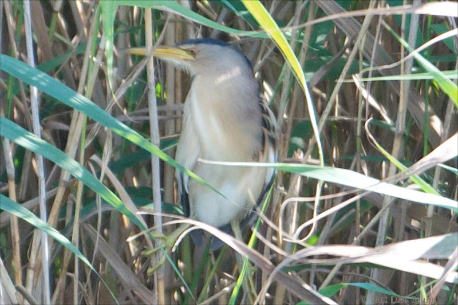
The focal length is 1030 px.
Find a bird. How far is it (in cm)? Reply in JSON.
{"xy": [221, 134], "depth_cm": 84.4}
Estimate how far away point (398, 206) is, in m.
0.80
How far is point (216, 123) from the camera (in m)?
0.84
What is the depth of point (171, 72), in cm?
80.9
